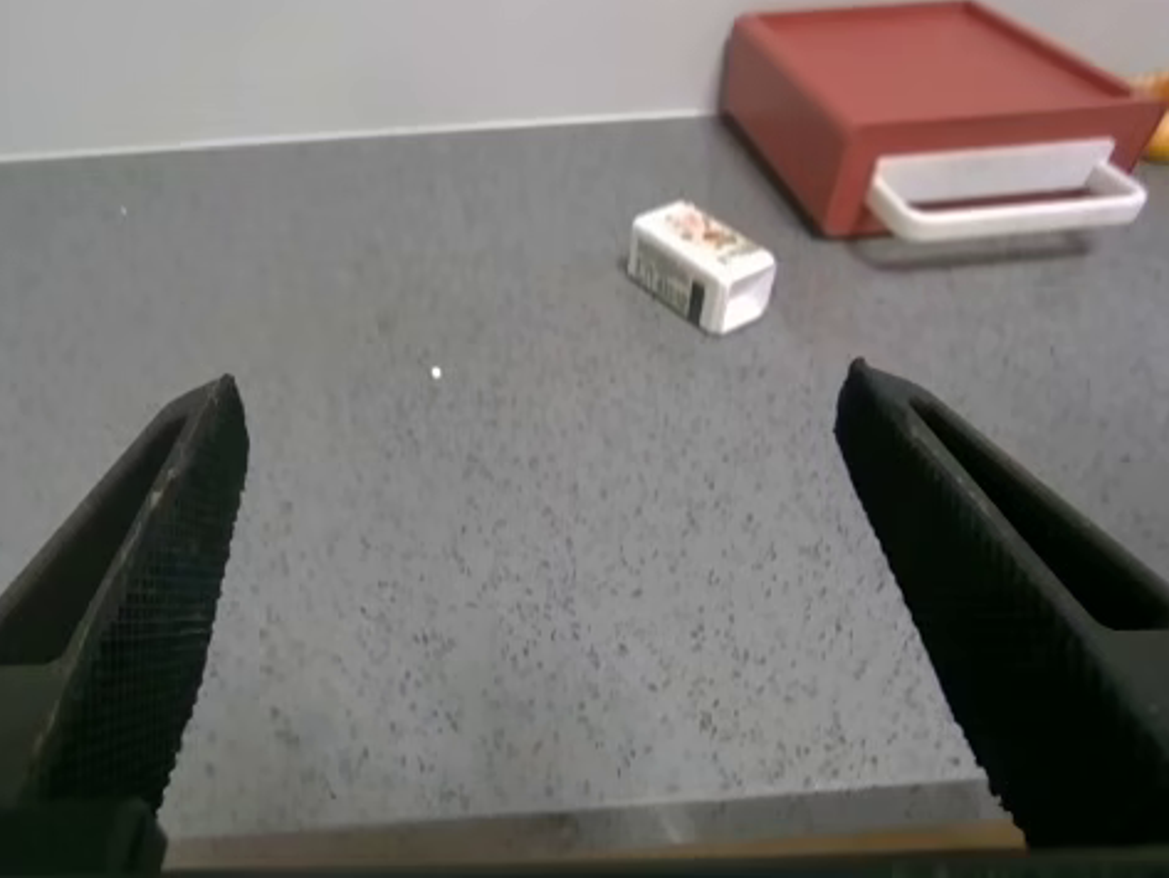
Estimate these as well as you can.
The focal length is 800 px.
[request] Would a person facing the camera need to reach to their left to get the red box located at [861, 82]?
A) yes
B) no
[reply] A
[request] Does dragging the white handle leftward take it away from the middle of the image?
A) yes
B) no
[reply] B
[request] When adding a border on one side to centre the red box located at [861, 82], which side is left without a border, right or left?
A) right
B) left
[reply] B
